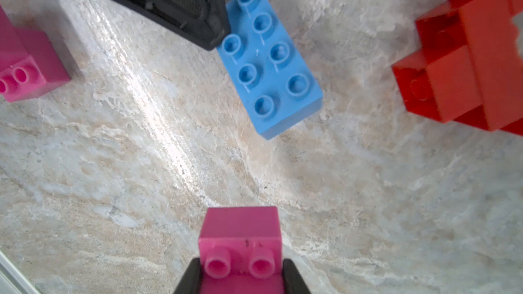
**I'd like the distance from the camera to the small pink brick at pixel (240, 243). (in centimetres) A rough figure will do. Tell me briefly.**
About 8cm.

**With depth held fixed, what translation aligns the gripper with the small pink brick at pixel (240, 243) in centimetres? A rough figure will do. Tell me briefly.**
0cm left and 2cm up in the end effector's frame.

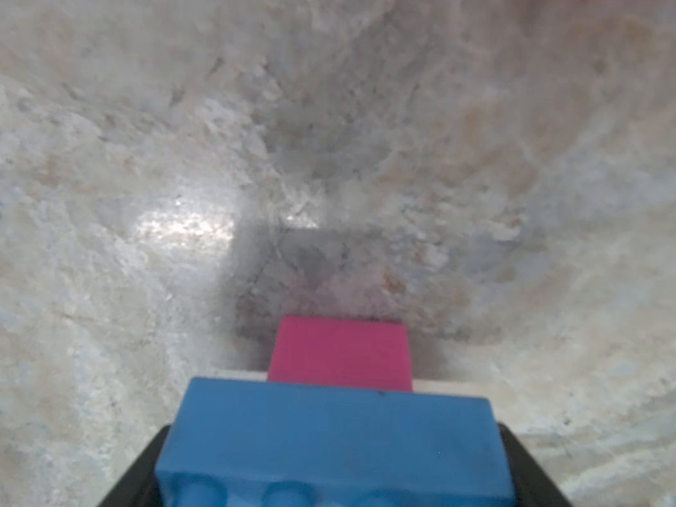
**I'd like the distance from the camera to the blue brick at pixel (327, 422). (in centimetres) A rough figure will do. Tell me briefly.**
About 8cm.

**With depth held fixed, what translation aligns the gripper with the blue brick at pixel (327, 422) in centimetres? A rough figure will do. Tell me briefly.**
0cm left and 2cm up in the end effector's frame.

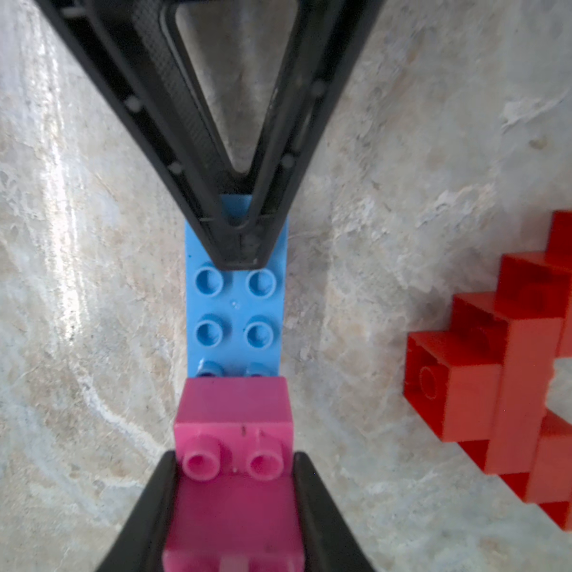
**I'd like the distance from the camera to the red stepped lego assembly at pixel (523, 356). (in centimetres) A rough figure will do. Tell me briefly.**
About 12cm.

**With depth held fixed, what translation aligns the gripper with the red stepped lego assembly at pixel (523, 356) in centimetres? A rough figure will do. Tell me briefly.**
10cm right and 1cm up in the end effector's frame.

